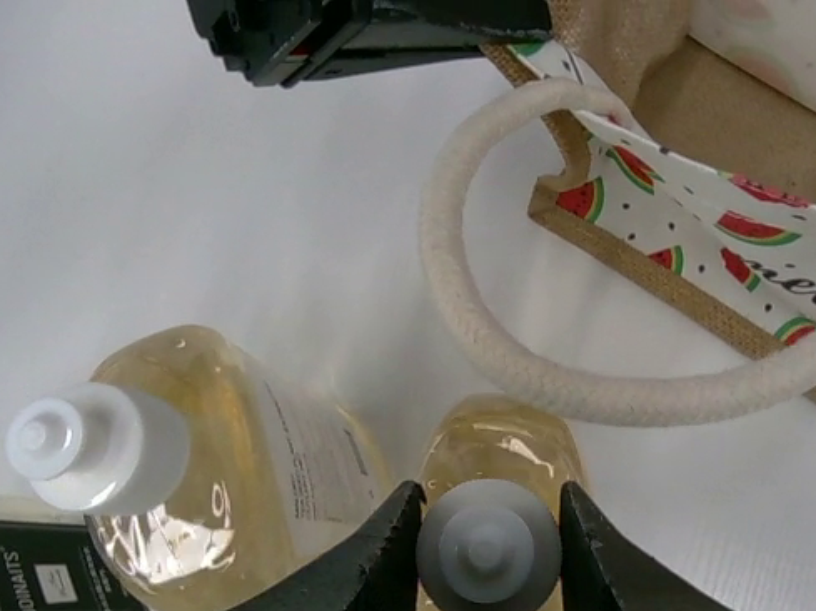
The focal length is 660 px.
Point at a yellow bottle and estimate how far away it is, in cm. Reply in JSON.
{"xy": [216, 478], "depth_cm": 17.1}
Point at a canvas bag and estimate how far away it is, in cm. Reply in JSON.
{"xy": [761, 264], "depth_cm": 23.9}
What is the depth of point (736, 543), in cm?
29.8
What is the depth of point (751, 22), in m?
0.30
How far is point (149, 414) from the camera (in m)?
0.15
